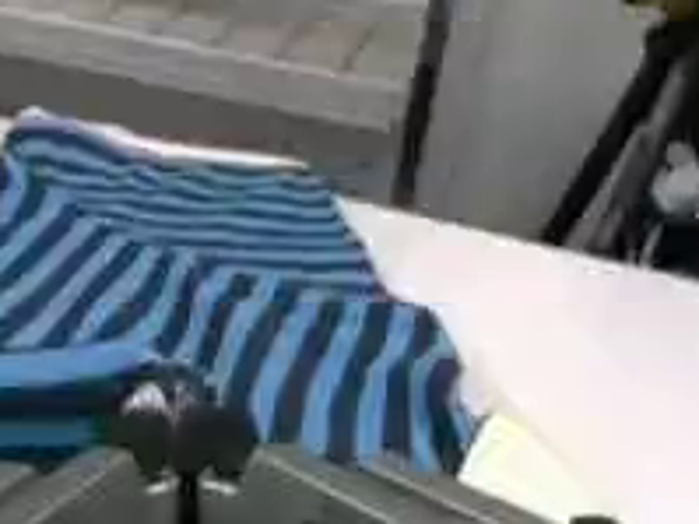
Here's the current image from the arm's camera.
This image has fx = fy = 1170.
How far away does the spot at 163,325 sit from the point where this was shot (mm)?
378mm
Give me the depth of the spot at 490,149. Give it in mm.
1439mm
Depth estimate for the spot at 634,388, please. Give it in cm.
41.7cm
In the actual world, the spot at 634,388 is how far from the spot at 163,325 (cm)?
16.1cm
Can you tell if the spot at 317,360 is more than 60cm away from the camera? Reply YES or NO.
NO
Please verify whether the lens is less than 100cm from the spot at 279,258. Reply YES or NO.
YES
